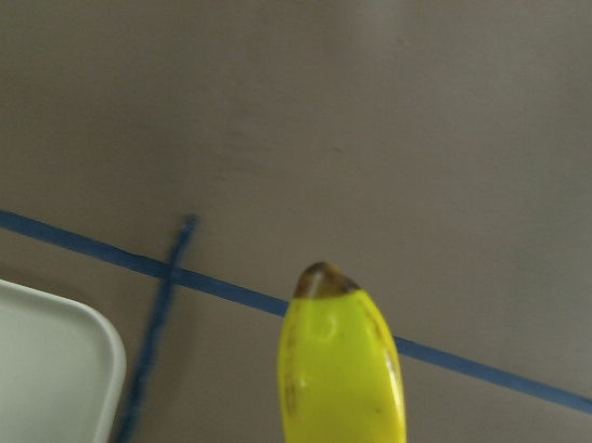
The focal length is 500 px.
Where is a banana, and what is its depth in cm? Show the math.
Position in the image: (338, 368)
Endpoints: (280, 396), (402, 388)
Span in pixels = sqrt((402 - 280)**2 + (396 - 388)**2) = 122 px
Physical span ~ 3.4 cm
Distance from the camera = focal length * physical span / span in pixels = 500 * 3.4 / 122 = 13.9 cm
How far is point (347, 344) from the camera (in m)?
0.132
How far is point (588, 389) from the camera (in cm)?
34.7
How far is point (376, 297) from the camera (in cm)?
32.5
